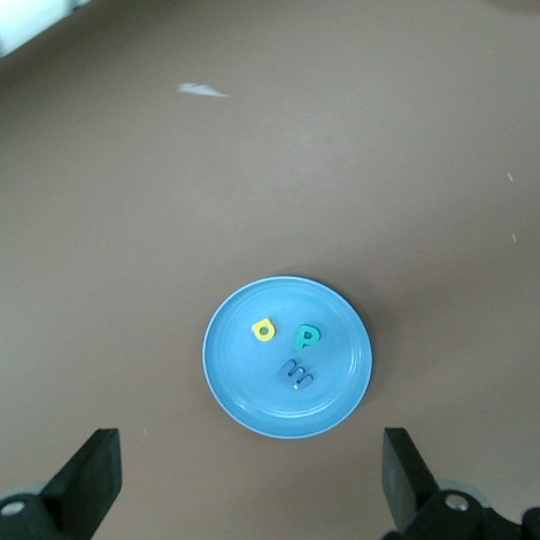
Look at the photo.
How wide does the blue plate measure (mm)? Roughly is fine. 194
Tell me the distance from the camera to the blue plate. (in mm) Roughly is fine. 532
